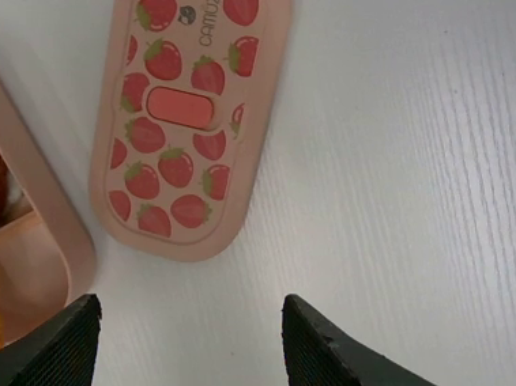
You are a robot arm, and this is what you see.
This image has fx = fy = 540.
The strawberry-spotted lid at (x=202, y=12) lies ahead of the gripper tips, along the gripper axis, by 8.0 inches.
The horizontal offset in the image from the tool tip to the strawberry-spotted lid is 0.2 inches to the right.
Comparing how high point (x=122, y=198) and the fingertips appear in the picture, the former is higher.
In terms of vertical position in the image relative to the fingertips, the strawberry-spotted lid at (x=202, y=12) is further up.
